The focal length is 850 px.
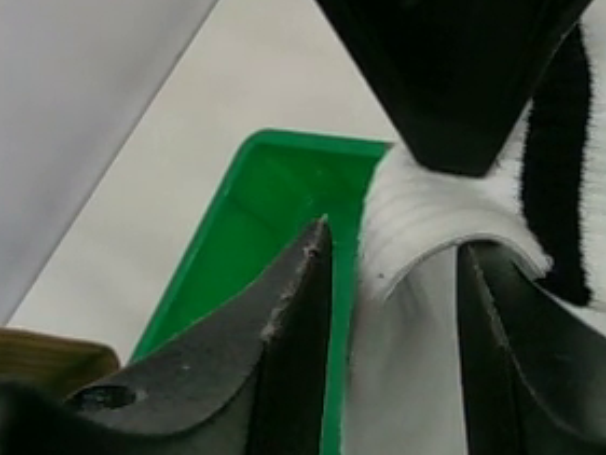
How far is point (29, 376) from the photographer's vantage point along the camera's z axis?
47.9 cm

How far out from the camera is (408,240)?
134mm

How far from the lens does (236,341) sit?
0.309 feet

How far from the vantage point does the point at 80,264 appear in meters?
0.695

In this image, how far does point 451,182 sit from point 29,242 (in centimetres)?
65.8

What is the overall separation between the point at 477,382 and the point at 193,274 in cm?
42.6

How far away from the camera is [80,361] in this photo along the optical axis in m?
0.495

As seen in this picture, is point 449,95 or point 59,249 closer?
point 449,95

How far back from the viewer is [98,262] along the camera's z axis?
0.683 m

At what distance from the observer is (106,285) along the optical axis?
663 mm

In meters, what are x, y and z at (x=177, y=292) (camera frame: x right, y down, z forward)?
(-0.073, 0.037, 0.519)

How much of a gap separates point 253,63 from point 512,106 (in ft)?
1.919

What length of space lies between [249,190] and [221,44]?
0.235 m

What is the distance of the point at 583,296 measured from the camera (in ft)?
0.432

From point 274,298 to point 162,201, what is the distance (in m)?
0.576

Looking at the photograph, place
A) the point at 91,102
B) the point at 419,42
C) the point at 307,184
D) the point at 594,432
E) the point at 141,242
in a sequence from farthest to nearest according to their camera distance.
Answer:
1. the point at 91,102
2. the point at 141,242
3. the point at 307,184
4. the point at 419,42
5. the point at 594,432

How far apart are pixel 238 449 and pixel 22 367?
431 mm

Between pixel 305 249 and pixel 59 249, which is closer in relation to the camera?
pixel 305 249

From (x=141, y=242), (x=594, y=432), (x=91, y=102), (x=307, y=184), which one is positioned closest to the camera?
(x=594, y=432)

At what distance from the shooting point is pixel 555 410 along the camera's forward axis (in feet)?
0.233

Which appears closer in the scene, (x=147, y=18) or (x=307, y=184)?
(x=307, y=184)

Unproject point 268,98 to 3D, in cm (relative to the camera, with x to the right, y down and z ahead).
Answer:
(-2.6, -10.1, 65.9)

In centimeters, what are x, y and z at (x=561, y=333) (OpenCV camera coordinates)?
(2.9, 1.2, 9.4)
